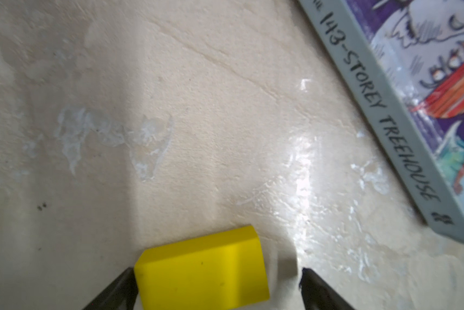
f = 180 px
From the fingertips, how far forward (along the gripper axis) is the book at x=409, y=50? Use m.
Something like 0.021 metres.
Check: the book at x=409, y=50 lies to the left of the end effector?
no
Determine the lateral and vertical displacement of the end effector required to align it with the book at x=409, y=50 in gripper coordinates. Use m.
Move 0.078 metres right and 0.091 metres up.
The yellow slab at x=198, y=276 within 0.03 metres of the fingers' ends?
yes
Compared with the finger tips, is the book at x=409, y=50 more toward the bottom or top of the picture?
The book at x=409, y=50 is nearer the top of the picture than the finger tips.
